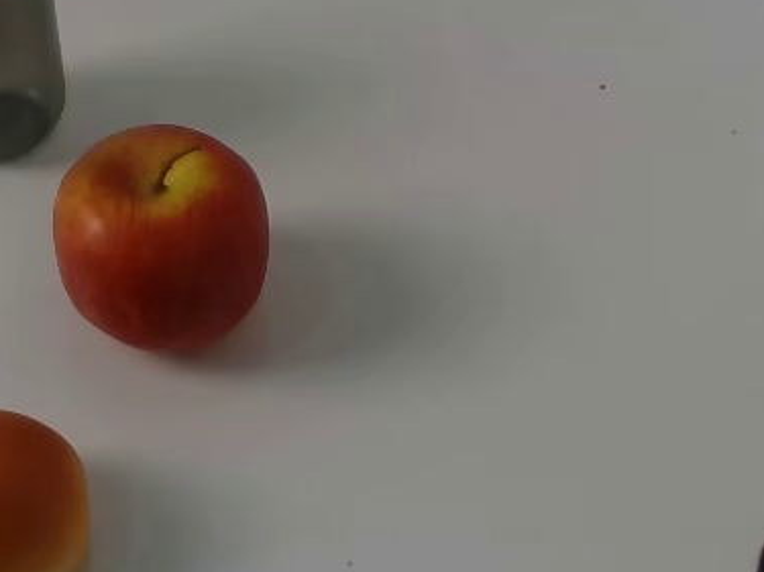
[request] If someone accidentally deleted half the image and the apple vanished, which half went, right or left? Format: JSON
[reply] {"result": "left"}
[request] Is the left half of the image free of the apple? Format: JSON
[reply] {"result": "no"}
